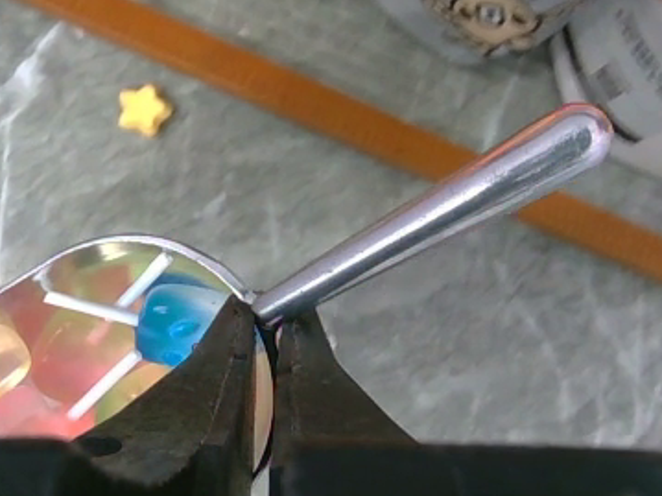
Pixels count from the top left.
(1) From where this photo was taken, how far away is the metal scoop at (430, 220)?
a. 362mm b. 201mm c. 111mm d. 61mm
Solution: c.
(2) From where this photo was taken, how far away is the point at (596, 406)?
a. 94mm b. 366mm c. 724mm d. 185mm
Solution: b.
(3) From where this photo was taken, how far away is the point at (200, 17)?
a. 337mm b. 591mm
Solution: a.
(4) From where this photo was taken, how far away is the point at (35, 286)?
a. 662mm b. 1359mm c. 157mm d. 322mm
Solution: c.
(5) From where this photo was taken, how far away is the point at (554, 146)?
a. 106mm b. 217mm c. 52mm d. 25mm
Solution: a.
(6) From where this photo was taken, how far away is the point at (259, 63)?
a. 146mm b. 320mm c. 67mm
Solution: b.
